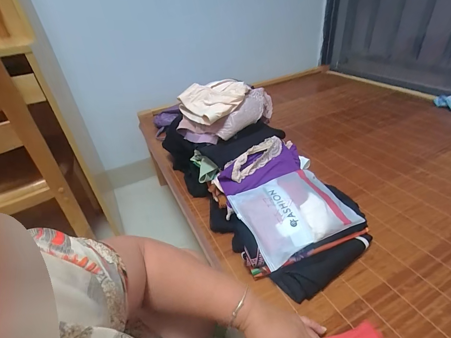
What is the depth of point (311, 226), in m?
0.513
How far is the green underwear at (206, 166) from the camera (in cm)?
70.5
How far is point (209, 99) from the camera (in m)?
0.677
